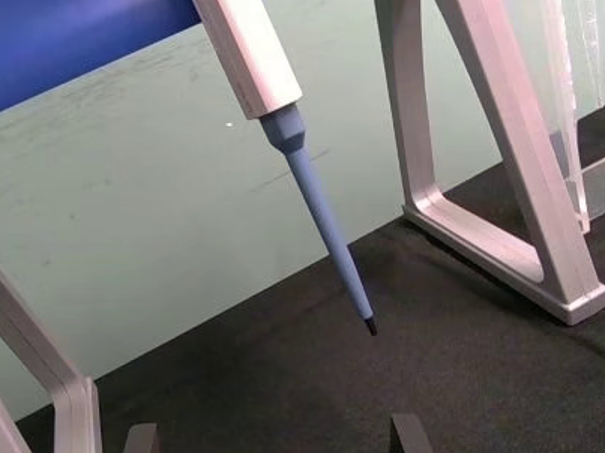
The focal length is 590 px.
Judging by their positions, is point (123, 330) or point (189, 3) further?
point (123, 330)

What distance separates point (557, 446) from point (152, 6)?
0.254 m

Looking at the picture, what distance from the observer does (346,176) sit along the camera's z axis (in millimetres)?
779

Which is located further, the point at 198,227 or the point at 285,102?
the point at 198,227

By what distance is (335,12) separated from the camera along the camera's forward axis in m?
0.708

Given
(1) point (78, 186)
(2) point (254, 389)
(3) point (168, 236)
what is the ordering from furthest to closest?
(3) point (168, 236), (1) point (78, 186), (2) point (254, 389)

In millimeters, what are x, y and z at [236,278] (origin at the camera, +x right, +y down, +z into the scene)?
(-86, 67, 764)

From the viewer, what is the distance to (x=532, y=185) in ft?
0.980

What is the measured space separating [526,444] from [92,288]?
21.66 inches

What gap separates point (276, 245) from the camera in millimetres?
773

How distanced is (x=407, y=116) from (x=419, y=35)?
55 millimetres

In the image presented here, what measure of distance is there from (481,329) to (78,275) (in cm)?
49.9

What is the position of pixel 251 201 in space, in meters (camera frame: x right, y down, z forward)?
(-0.065, -0.031, 0.740)

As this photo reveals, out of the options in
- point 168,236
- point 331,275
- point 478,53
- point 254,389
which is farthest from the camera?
point 168,236

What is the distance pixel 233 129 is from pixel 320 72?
0.422 ft

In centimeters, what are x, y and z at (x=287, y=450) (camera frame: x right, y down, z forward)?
(-0.8, 11.5, 30.7)

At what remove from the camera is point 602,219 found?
15.03 inches

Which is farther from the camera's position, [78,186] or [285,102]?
[78,186]

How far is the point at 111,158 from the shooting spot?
65.5 centimetres

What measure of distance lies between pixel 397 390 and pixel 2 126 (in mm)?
501

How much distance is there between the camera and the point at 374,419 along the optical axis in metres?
0.307

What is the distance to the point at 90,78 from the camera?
62.0cm

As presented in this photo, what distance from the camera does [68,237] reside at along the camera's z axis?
662mm
